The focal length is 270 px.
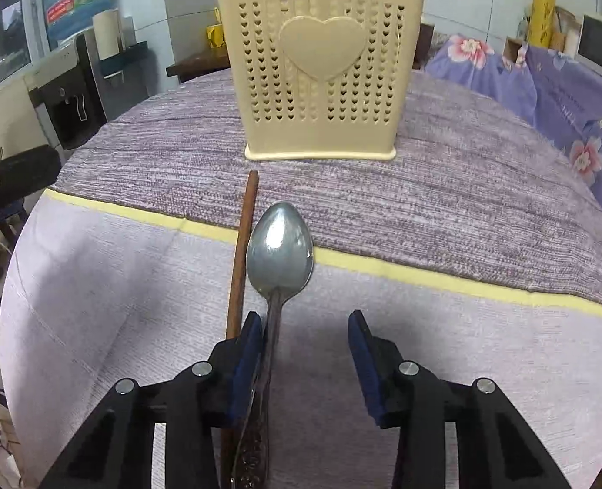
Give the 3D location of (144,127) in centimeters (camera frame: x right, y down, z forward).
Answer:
(-22.1, -16.6, 30.5)

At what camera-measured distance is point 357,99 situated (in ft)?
0.583

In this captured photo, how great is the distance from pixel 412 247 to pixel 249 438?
139 millimetres

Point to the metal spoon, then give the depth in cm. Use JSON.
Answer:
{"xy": [279, 248], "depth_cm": 13.8}

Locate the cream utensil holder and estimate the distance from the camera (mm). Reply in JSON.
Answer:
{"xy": [320, 70], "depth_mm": 158}

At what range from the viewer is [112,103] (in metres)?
0.646

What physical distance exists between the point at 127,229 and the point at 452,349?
9.14 inches

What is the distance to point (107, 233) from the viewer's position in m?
0.177

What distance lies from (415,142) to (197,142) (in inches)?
8.85

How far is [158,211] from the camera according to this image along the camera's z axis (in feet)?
0.617

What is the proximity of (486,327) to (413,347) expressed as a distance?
0.048 meters

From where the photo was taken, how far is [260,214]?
17.9 centimetres

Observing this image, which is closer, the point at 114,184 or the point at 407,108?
the point at 114,184

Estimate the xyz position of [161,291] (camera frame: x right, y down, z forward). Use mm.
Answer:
(-83, 28, 143)

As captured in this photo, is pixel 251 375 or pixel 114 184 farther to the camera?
pixel 114 184

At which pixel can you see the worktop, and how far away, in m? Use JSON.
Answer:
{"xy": [434, 361], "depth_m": 0.111}

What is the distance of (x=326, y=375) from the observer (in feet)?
0.366

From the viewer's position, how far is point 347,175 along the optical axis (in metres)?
0.203

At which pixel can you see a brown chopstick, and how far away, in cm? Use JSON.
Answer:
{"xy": [241, 248], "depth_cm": 15.5}

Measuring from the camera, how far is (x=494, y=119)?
30.2cm

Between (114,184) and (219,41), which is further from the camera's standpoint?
(219,41)
